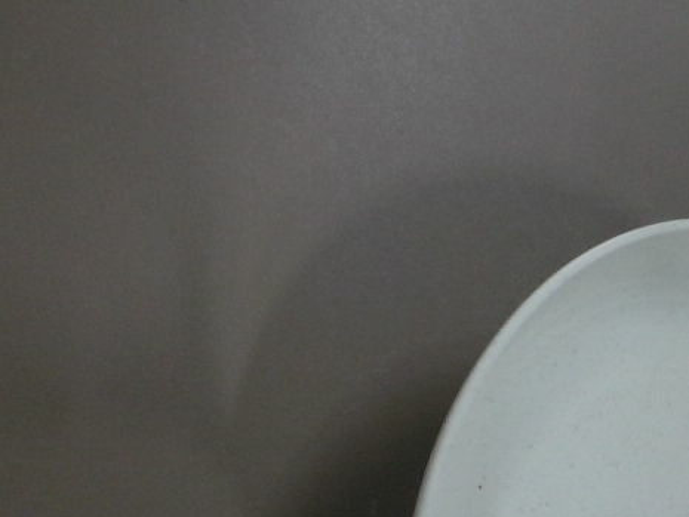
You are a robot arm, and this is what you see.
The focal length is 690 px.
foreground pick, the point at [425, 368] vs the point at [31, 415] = point at [31, 415]
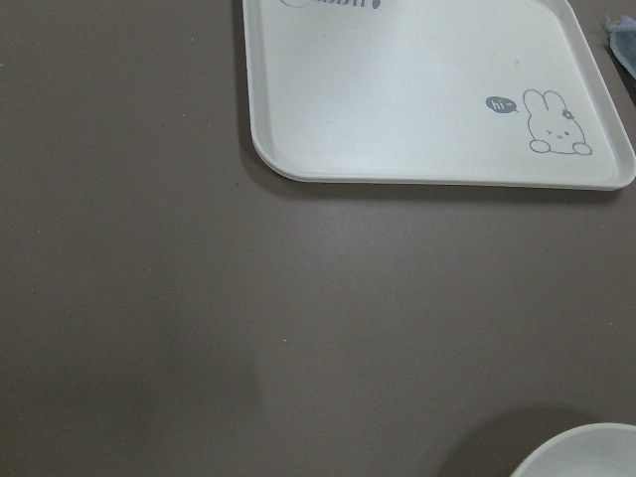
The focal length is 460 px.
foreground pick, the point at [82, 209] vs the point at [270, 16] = point at [82, 209]
